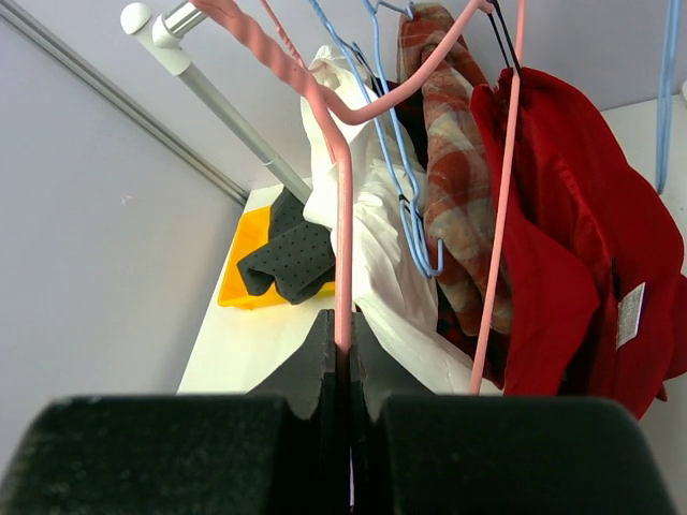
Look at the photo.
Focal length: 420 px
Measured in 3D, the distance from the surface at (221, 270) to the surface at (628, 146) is nine hundred fifty millimetres.
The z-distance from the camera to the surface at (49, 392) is seven hundred ninety millimetres.
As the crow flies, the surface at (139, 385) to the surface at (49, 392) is one hundred seventy-eight millimetres.
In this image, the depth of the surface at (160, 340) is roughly nine hundred eighty-three millimetres.
